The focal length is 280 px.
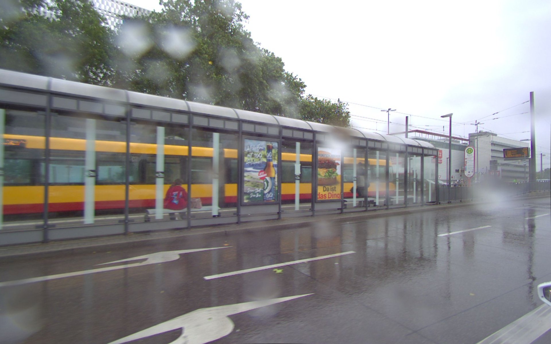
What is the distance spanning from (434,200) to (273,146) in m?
10.1

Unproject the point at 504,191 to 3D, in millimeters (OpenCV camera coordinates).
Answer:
(15902, 1203, 19780)

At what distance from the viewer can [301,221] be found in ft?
26.9

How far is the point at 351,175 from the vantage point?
1053cm

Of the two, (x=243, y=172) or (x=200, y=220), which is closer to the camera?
(x=200, y=220)

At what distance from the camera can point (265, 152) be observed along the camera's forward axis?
8282 millimetres

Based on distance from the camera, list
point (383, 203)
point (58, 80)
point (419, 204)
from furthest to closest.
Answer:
1. point (419, 204)
2. point (383, 203)
3. point (58, 80)

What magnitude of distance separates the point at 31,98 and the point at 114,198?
7269 millimetres

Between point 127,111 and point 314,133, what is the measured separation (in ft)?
18.4

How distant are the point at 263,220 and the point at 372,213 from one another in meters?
4.36

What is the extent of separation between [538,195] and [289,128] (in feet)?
78.7

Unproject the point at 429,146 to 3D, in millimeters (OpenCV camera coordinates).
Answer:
(7393, -1313, 13745)

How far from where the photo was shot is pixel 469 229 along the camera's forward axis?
16682 mm

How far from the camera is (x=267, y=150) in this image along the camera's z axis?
27.2ft

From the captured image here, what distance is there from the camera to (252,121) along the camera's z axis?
8016 mm

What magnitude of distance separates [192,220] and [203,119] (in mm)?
2486

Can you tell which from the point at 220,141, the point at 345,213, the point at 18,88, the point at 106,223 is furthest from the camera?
the point at 220,141

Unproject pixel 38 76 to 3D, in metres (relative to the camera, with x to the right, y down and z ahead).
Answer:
(-4.76, -1.86, 5.62)

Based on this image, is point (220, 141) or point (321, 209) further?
point (220, 141)

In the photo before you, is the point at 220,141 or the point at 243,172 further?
the point at 220,141

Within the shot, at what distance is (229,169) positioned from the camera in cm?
1491

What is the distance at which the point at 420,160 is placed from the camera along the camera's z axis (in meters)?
13.3

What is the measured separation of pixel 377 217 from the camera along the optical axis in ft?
32.3
